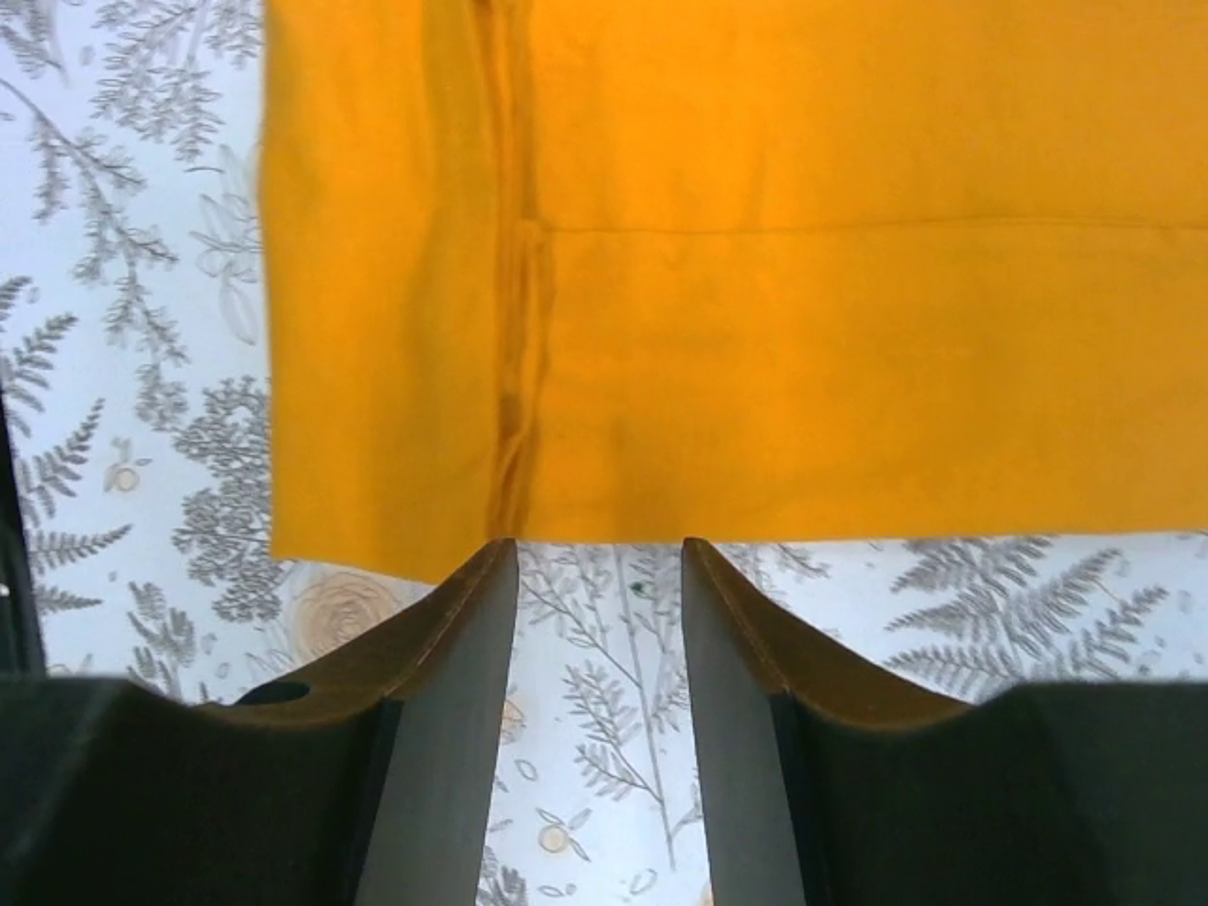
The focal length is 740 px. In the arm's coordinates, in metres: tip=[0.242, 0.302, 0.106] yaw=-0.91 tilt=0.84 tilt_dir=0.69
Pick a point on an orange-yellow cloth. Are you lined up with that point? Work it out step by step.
Orange-yellow cloth: at (631, 268)
Spot straight below the gripper: (610, 514)
Gap right in the image ~ 0.006 m
Gap up in the image ~ 0.076 m
Image right, in the arm's axes = (cos(yaw), sin(yaw)) = (cos(-0.91), sin(-0.91)) = (0.614, -0.790)
Image up, in the arm's axes = (-sin(yaw), cos(yaw)) = (0.790, 0.614)
Move = gap right * image right + gap up * image up = 0.006 * (0.614, -0.790) + 0.076 * (0.790, 0.614) = (0.064, 0.042) m
Target = tip + move = (0.242, 0.302) + (0.064, 0.042) = (0.306, 0.344) m
Length of the move = sqrt(0.064**2 + 0.042**2) = 0.077 m
Lined up (within 0.02 m)? 0.077 >= 0.02, so no
